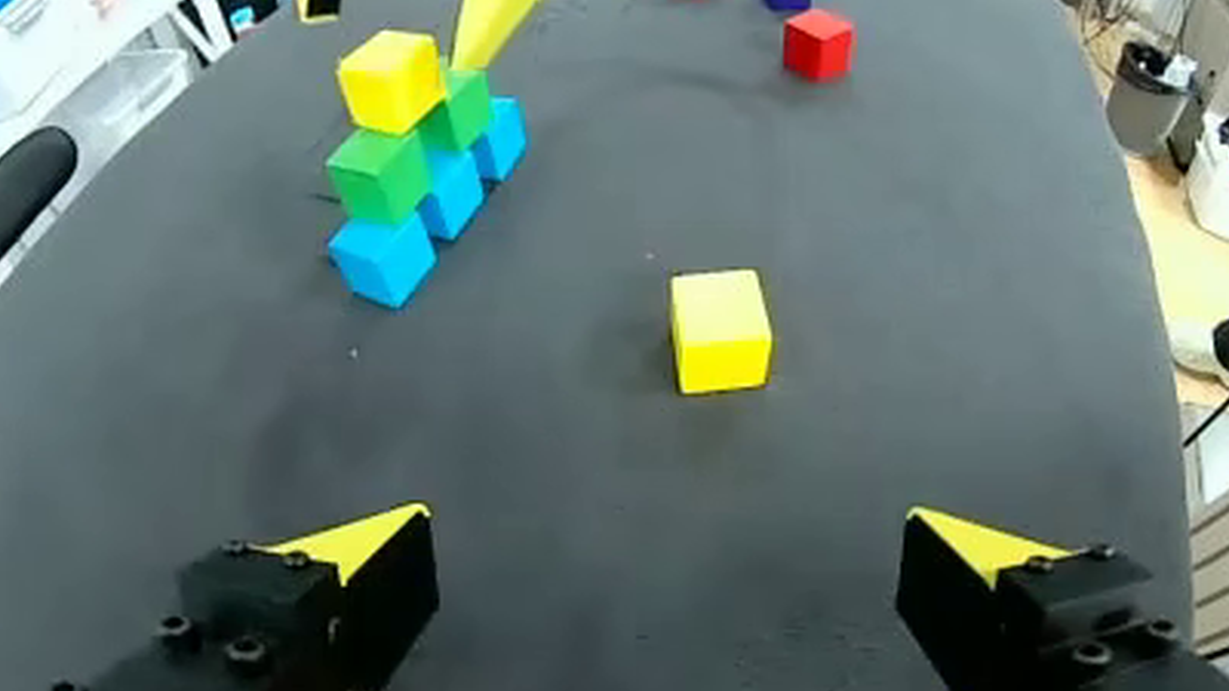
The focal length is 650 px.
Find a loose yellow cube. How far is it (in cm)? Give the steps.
Position in the image: (720, 330)
Endpoints: (715, 271), (727, 390)
Size in pixels = √((727 - 715)² + (390 - 271)²) = 120 px
Real size ≈ 4.2 cm
Depth = focal length · real size / size in pixels = 650 · 4.2 / 120 = 22.8 cm
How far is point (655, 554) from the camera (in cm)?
19.0
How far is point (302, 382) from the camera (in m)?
0.23
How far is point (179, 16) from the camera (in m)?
1.33
